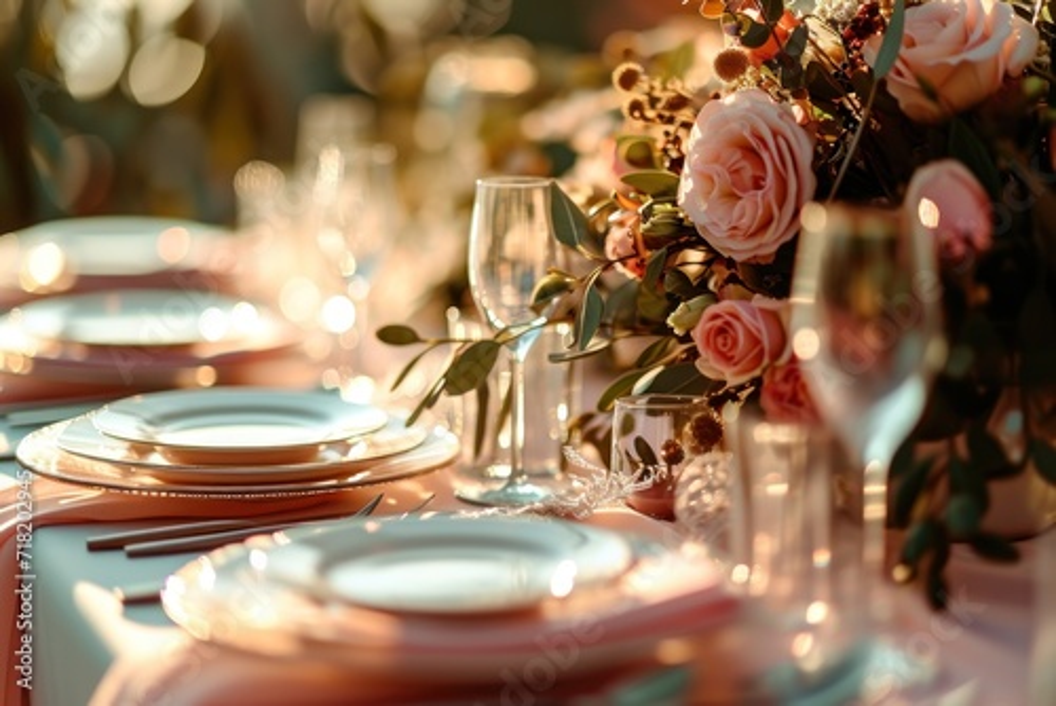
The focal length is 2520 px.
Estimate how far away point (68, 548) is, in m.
1.547
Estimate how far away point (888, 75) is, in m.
1.470
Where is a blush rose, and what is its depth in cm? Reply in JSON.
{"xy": [746, 176], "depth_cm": 149.0}
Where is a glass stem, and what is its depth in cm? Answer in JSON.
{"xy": [875, 533], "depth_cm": 125.1}
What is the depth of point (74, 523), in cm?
160.0
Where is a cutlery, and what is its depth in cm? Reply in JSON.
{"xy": [231, 535], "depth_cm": 154.0}
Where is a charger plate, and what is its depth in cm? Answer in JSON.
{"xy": [450, 639], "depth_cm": 120.2}
